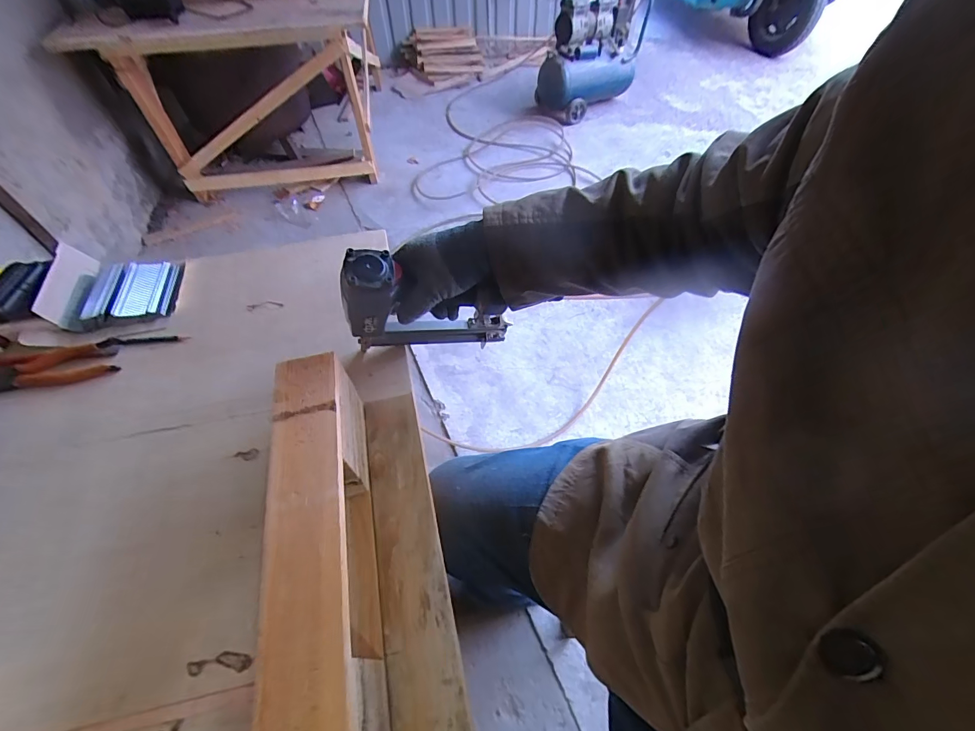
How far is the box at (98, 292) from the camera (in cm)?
62.1
